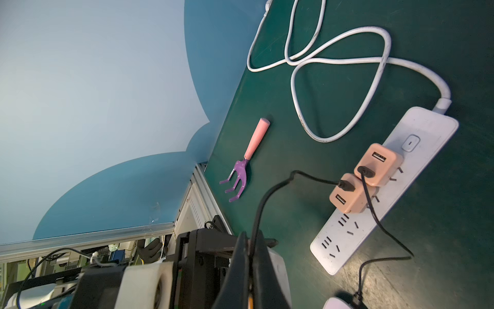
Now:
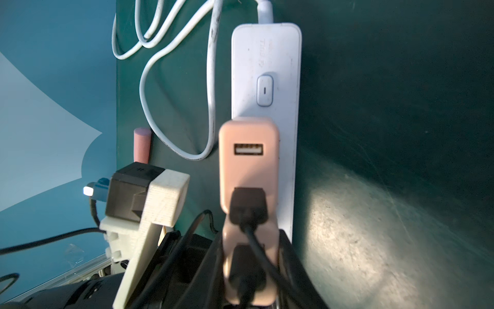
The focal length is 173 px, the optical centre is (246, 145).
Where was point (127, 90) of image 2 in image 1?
[250, 92]
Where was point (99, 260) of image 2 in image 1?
[166, 226]
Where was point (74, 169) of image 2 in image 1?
[186, 143]
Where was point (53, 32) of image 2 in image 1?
[216, 47]
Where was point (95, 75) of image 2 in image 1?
[226, 79]
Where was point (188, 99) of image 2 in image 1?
[325, 100]
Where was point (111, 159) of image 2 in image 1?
[208, 143]
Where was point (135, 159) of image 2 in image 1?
[254, 139]
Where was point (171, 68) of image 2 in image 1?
[312, 79]
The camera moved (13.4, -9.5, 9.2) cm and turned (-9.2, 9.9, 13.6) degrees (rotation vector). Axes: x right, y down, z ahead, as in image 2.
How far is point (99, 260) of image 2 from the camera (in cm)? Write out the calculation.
Same point in image 1: (166, 226)
Lens distortion: small, but non-square pixels can throw off triangulation
Estimated depth ≈ 60.2 cm
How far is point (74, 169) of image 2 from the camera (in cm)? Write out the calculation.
Same point in image 1: (186, 143)
Lens distortion: small
Without the rotation = (186, 143) rotated by (9.2, -9.9, -13.6) degrees = (147, 133)
Parallax in x = 147 - 74 = 73 px
Pixels from centre = 147 - 246 = -99 px
Depth = (focal length · move right - pixels from centre · move ahead) / parallax = (173 · 13.4 - (-99) · 9.2) / 73 = (2318.2 - (-910.8)) / 73 = 3229 / 73 = 44.2 cm
